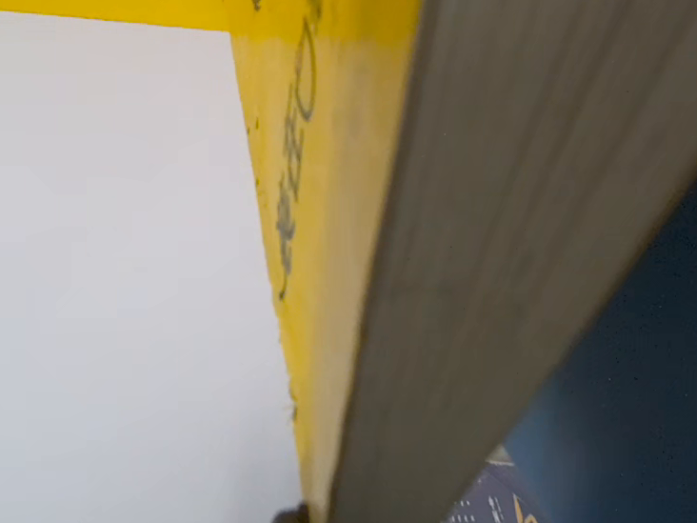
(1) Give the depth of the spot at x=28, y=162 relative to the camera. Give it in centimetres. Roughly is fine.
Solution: About 36 cm.
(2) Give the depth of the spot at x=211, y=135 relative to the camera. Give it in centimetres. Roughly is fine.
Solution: About 39 cm.
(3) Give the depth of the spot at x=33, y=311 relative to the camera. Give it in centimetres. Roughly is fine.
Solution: About 41 cm.
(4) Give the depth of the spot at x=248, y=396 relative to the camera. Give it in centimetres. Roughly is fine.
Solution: About 51 cm.
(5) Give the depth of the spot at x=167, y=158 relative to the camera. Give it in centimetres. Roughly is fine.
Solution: About 38 cm.
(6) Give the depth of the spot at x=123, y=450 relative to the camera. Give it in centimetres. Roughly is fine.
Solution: About 49 cm.
